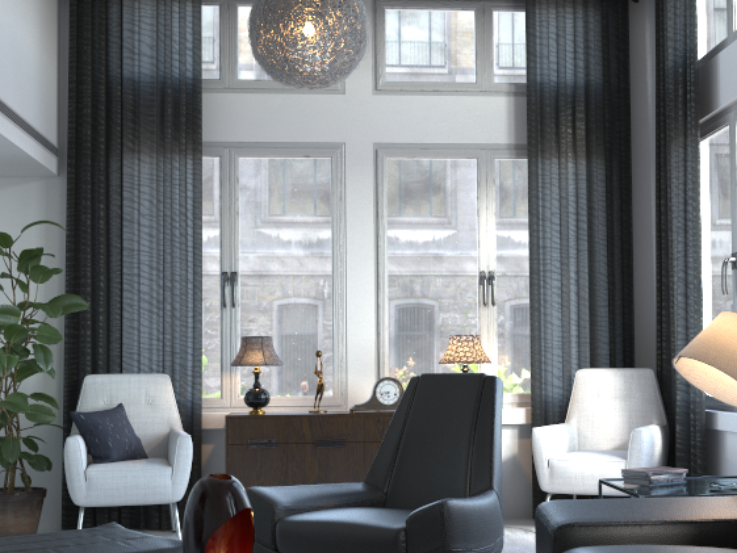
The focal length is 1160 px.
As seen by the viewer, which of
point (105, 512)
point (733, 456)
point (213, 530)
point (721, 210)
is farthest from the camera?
point (105, 512)

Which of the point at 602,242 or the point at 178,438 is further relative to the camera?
the point at 602,242

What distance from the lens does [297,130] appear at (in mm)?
6486

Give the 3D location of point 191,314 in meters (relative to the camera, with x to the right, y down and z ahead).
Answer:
(-0.94, 0.21, 6.28)

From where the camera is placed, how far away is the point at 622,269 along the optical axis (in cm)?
643

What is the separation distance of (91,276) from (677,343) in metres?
3.07

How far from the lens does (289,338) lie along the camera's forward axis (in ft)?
21.1

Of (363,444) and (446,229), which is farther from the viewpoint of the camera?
(446,229)

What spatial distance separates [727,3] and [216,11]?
2.74 m

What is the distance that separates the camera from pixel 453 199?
21.4 ft

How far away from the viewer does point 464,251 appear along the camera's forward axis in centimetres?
650

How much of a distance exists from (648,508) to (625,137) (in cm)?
349

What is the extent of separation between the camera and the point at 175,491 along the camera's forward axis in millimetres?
5559

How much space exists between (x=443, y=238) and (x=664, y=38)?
5.24 feet

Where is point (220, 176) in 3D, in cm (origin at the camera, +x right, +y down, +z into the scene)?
(-81, -54, 645)

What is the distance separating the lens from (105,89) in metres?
6.35

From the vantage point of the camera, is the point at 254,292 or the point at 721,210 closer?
the point at 721,210

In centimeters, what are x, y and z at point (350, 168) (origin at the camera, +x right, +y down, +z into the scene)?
(-10, -59, 648)

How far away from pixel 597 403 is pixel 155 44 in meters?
3.04

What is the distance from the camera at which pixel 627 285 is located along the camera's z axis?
21.0 feet

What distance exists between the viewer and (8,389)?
19.6ft

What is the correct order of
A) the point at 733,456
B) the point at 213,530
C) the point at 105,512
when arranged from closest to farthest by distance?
the point at 213,530
the point at 733,456
the point at 105,512

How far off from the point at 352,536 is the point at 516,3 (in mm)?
3921
